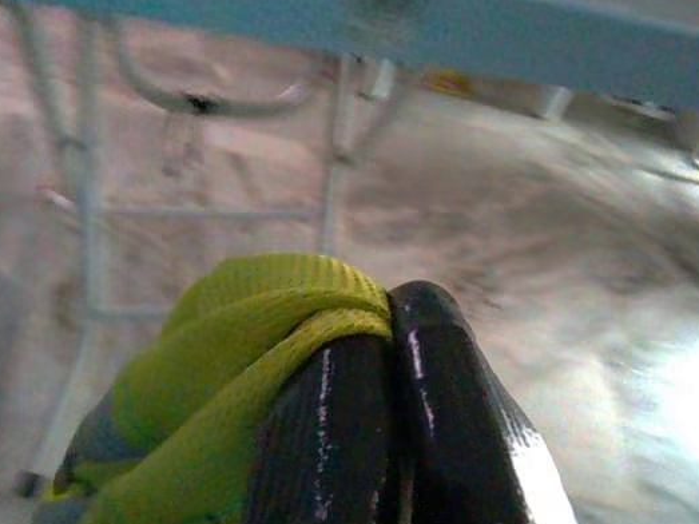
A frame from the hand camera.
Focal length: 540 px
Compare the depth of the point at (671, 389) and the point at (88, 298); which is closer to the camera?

point at (88, 298)

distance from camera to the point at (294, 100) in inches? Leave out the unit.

29.2

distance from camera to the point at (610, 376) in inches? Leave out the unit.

44.0

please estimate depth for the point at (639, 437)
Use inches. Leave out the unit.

40.5

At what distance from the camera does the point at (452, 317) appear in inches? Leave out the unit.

3.0

